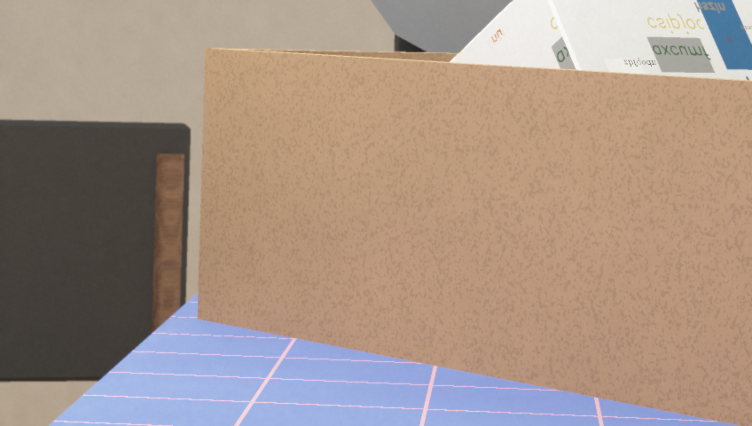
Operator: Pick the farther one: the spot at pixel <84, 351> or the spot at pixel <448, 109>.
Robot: spot at pixel <84, 351>
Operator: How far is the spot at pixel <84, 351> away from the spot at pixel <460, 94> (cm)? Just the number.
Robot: 206.4
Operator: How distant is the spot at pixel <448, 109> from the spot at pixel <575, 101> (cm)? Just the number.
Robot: 4.6
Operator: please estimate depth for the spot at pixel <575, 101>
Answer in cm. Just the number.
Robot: 63.5
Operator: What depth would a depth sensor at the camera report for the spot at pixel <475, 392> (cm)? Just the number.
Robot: 63.2
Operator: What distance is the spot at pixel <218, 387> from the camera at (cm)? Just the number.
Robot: 62.7
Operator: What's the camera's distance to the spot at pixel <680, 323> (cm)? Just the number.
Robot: 60.9
